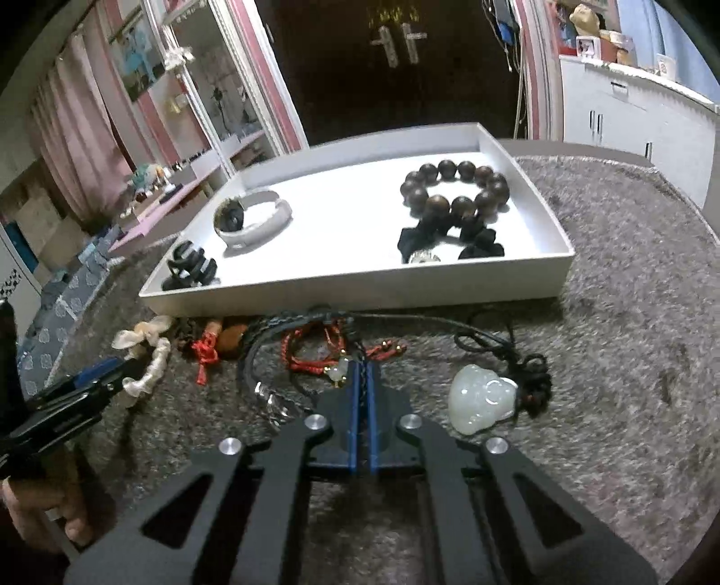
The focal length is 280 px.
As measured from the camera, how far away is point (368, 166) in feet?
1.00

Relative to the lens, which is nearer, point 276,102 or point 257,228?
point 257,228

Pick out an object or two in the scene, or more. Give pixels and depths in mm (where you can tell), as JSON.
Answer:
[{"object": "watch", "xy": [252, 216]}, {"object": "white tray", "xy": [360, 288], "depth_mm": 144}, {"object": "jade pendant", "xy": [481, 398], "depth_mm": 105}, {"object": "black scrunchie", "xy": [476, 240], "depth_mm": 151}, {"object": "dark bead bracelet", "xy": [455, 189]}]

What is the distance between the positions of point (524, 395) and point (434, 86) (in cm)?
172.0

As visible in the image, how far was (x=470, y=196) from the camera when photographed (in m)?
0.21

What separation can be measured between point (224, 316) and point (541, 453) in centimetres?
21.1

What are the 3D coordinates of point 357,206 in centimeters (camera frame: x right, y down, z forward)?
(-0.3, -8.2, 24.4)

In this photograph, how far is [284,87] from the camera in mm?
1284

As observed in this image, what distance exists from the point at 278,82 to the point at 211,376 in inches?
68.25

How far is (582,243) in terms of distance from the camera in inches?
5.92

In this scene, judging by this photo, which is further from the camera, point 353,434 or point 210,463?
point 353,434

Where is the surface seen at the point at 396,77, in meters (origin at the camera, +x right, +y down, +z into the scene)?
(0.203, -1.254, 1.220)

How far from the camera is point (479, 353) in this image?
12.7 centimetres

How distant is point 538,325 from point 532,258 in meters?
0.04

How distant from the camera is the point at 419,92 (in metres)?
1.27

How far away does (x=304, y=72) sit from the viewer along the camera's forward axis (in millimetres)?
1242

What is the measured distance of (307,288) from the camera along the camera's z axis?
14.9cm

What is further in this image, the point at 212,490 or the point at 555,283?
the point at 555,283
